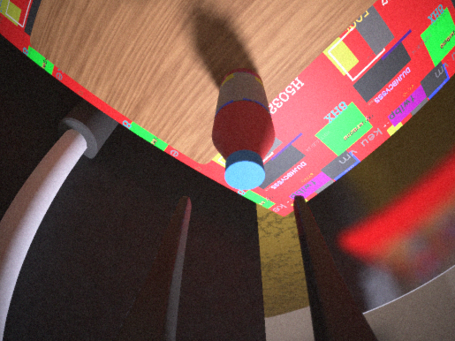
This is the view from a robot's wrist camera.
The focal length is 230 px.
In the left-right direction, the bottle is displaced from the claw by 0.2 centimeters right.
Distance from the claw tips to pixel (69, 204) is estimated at 29.6 centimeters.
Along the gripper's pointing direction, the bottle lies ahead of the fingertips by 5.9 centimeters.
